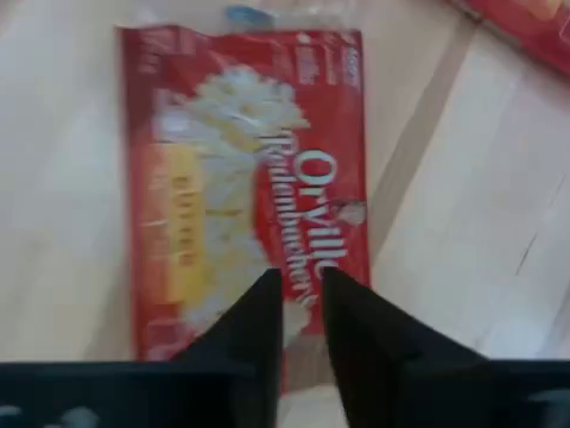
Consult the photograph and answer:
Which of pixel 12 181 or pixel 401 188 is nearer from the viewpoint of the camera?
pixel 12 181

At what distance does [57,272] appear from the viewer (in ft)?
0.576

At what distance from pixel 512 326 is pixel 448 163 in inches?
4.30

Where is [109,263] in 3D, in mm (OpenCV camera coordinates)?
(-86, 24, 183)

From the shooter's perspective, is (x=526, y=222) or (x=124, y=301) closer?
(x=124, y=301)

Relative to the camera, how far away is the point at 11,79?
6.72 inches

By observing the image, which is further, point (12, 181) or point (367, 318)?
point (12, 181)

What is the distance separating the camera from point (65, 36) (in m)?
0.178

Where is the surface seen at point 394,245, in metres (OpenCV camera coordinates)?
(0.065, 0.019, 0.232)

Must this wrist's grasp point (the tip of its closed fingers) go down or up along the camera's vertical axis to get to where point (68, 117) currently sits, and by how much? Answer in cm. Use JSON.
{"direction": "up", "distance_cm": 6.6}

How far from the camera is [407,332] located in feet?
0.225

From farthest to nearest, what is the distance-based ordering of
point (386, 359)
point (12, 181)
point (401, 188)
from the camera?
point (401, 188) > point (12, 181) > point (386, 359)

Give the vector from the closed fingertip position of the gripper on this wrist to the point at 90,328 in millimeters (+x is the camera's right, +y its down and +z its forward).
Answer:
(-98, 35, 70)

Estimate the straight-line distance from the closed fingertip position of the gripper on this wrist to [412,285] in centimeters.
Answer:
14.7

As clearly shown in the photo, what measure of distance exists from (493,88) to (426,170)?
0.230 ft

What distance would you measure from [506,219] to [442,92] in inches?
3.58

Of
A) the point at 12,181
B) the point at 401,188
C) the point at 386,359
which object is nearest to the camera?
the point at 386,359

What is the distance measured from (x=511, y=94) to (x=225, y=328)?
0.850 ft

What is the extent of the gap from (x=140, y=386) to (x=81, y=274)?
0.167 meters

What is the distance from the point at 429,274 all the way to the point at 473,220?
1.80 inches

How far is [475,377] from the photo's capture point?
0.133 ft

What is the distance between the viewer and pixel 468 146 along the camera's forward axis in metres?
0.248

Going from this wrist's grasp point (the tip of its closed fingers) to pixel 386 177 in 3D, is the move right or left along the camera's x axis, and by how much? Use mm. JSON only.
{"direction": "right", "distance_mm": 55}

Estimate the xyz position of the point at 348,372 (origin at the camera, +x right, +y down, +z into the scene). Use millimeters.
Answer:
(13, 33, 81)

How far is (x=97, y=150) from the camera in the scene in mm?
182

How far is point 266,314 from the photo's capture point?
0.076 meters

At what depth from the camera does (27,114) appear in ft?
0.566
